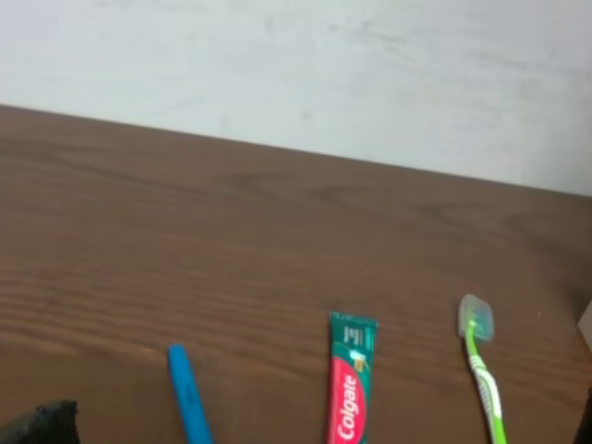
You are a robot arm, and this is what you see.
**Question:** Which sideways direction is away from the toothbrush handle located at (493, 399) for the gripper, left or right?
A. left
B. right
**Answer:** A

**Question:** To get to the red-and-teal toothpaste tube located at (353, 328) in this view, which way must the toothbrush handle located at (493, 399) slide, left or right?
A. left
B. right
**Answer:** A

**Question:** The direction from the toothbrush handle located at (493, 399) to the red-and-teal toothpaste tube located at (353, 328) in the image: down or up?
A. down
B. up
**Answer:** B

